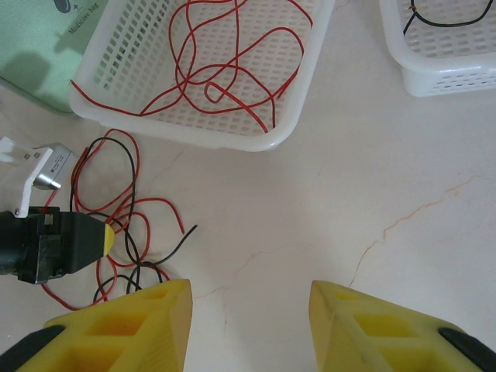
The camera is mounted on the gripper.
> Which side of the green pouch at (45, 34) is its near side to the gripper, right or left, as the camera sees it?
Right.
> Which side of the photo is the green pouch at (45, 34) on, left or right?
Left.
